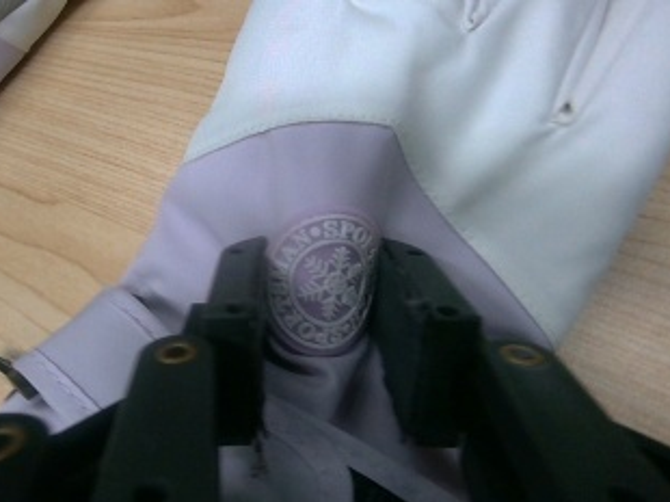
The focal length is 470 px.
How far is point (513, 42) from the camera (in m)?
0.092
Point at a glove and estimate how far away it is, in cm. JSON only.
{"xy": [416, 124], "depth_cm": 8.7}
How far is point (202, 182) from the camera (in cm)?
10.3
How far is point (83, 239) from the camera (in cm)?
14.8
